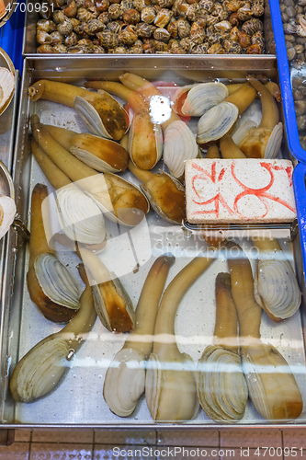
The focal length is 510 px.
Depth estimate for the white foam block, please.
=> 0.894 m
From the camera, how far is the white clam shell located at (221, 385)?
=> 0.813 m
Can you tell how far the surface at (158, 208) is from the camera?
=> 0.895 m
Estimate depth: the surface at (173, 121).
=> 0.969 m
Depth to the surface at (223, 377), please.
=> 0.816 m
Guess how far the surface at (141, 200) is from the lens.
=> 0.897 m
